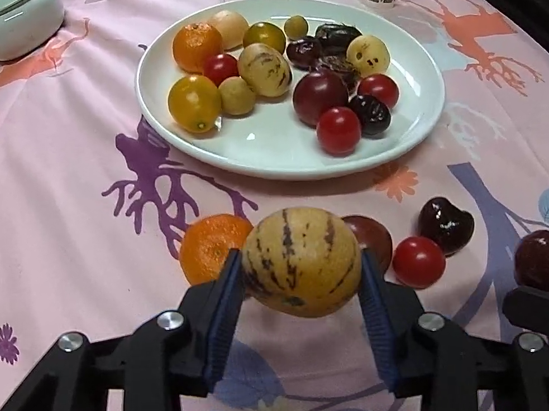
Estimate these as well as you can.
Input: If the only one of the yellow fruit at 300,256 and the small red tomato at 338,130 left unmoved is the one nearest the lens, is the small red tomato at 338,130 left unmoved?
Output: No.
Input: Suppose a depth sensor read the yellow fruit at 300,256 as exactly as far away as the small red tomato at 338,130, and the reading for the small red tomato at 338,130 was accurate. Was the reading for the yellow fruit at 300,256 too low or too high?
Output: Too high.
